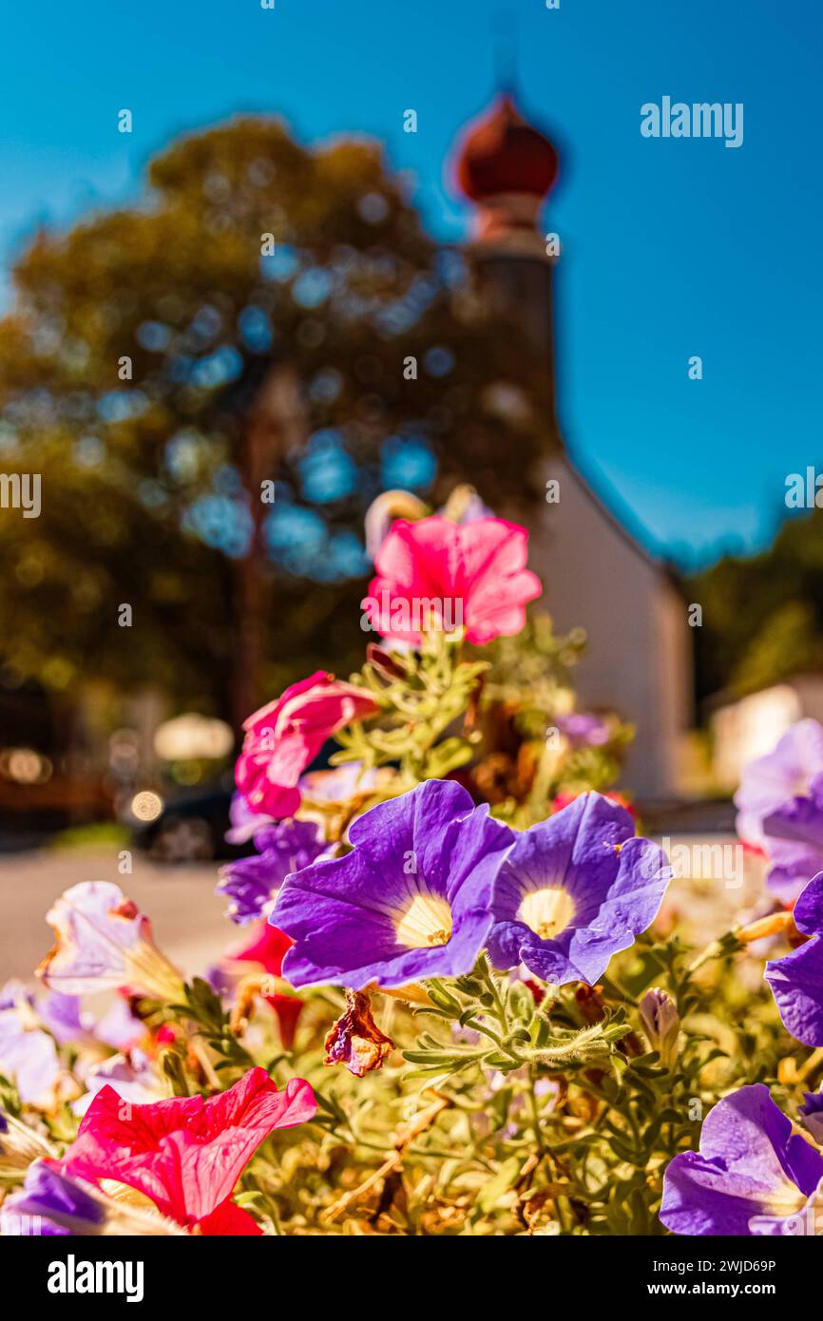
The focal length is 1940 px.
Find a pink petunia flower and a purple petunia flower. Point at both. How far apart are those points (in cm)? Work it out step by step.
Pink petunia flower: at (188, 1148), depth ≈ 51.7 cm
Purple petunia flower: at (396, 893), depth ≈ 51.6 cm
Gap across the image ≈ 8.8 cm
Depth gap = 51.7 − 51.6 = 0.1 cm
Distance = √(gap across the image² + depth gap²) = √(8.8² + 0.1²) = 8.8 cm
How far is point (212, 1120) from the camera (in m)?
0.519
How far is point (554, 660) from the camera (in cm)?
57.8
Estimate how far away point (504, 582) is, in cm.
53.8
